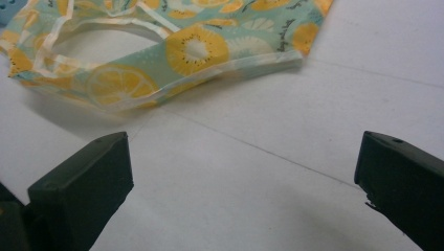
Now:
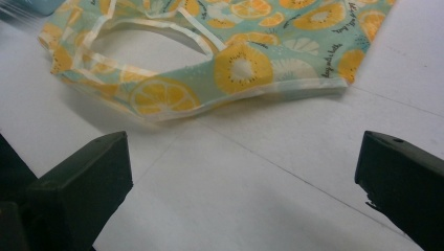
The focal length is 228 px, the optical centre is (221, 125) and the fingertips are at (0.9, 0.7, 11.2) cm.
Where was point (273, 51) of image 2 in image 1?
[228, 31]
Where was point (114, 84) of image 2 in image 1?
[67, 76]
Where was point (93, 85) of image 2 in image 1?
[47, 80]
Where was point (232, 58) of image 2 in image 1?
[185, 39]
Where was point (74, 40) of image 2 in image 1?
[33, 43]
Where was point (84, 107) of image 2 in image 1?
[49, 109]
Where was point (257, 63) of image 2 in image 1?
[211, 43]
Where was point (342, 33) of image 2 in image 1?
[296, 9]
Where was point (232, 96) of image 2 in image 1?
[190, 77]
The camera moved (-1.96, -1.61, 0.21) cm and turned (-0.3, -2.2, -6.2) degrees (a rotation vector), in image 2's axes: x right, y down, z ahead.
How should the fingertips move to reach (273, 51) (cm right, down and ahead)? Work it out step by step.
Same point in image 1: (228, 31)
Lens distortion: small
With the camera's turn undone = (228, 31) rotated by (0.3, 2.2, 6.2) degrees = (247, 31)
Parallax in x = 247 − 273 = -26 px
Pixels from centre = 247 − 221 = 26 px
Depth = (focal length × move right − pixels from centre × move ahead) / parallax = (228 × (-1.96) − 26 × 0.21) / (-26) = (-446.88 − 5.46) / (-26) = -452.34 / (-26) = 17.4 cm
Right of the camera = (x − centre x) × depth / focal length = (273 − 221) × 17.4 / 228 = 4.0 cm
Down from the camera = (y − centre y) × depth / focal length = (51 − 125) × 17.4 / 228 = -5.6 cm
Offset = (right, down, depth) − fingertips = (4.0, -5.6, 17.4) − (0.9, 0.7, 11.2) = (3.1, -6.3, 6.2) cm
Between the fingers? no
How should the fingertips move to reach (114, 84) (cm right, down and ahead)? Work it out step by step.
Same point in image 1: (67, 76)
Lens distortion: small
With the camera's turn undone = (67, 76) rotated by (0.3, 2.2, 6.2) degrees = (85, 60)
Parallax in x = 85 − 114 = -29 px
Pixels from centre = 85 − 221 = -136 px
Depth = (focal length × move right − pixels from centre × move ahead) / parallax = (228 × (-1.96) − (-136) × 0.21) / (-29) = (-446.88 − (-28.56)) / (-29) = -418.32 / (-29) = 14.4 cm
Right of the camera = (x − centre x) × depth / focal length = (114 − 221) × 14.4 / 228 = -6.8 cm
Down from the camera = (y − centre y) × depth / focal length = (84 − 125) × 14.4 / 228 = -2.6 cm
Offset = (right, down, depth) − fingertips = (-6.8, -2.6, 14.4) − (0.9, 0.7, 11.2) = (-7.7, -3.3, 3.2) cm
Between the fingers? no
